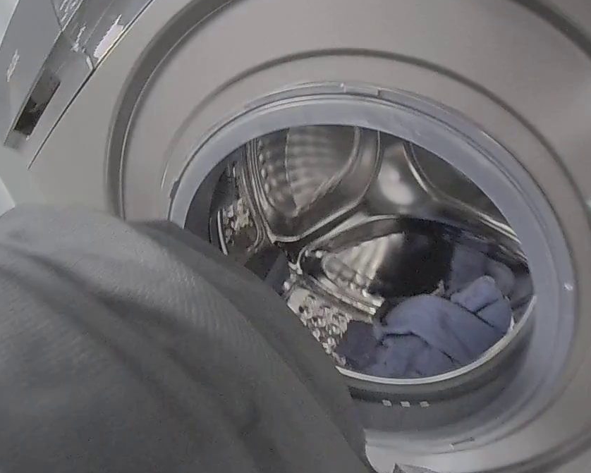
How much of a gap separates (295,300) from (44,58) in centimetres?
51.5

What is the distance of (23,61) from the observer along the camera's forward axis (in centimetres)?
27.1

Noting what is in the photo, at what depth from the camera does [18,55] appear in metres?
0.27

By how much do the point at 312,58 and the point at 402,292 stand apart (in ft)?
1.67

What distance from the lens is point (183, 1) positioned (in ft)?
0.66

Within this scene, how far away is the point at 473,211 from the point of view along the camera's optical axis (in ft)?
1.64

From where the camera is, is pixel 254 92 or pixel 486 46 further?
pixel 254 92

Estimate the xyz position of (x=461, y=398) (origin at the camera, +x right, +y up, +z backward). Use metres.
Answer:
(0.162, -0.146, -0.320)

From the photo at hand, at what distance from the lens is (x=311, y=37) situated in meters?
0.19

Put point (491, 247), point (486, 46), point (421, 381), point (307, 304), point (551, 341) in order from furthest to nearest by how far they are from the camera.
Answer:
1. point (307, 304)
2. point (491, 247)
3. point (421, 381)
4. point (551, 341)
5. point (486, 46)

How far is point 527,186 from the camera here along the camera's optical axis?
0.18m

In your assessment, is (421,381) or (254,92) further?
(421,381)

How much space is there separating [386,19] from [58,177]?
349mm

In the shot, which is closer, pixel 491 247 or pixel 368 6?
pixel 368 6

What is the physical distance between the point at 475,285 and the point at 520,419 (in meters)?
0.28

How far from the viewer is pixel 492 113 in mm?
177

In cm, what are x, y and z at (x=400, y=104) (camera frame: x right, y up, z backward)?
(5.6, 6.9, -19.1)

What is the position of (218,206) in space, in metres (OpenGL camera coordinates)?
(-0.073, 0.029, -0.350)

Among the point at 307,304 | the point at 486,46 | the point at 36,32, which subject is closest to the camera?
the point at 486,46

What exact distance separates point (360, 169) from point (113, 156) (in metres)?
0.34

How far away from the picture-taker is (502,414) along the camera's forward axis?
250 mm

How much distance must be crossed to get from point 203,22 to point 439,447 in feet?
1.25

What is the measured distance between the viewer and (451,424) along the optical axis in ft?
0.95
